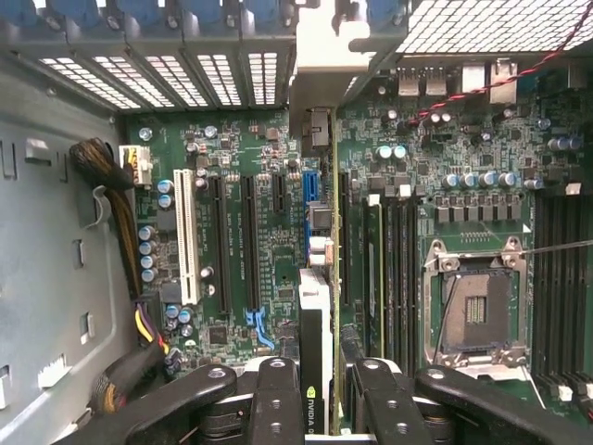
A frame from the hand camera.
Seen from the camera, the spot at column 31, row 69 lies at a depth of six inches.
The motherboard located at column 251, row 307 is at a depth of ten inches.
Of the spot at column 352, row 208 and the gpu located at column 315, row 324, nearest the camera position is the gpu located at column 315, row 324.
Measured from the camera, the spot at column 469, row 162 sits behind the spot at column 533, row 15 by three inches.
From the motherboard located at column 251, row 307 to the spot at column 352, row 208 it is four inches.
Of the spot at column 122, row 317 and the spot at column 492, row 408, the one farther from the camera is the spot at column 122, row 317.
Relative to the camera, the spot at column 27, row 292 sits at a depth of six inches.
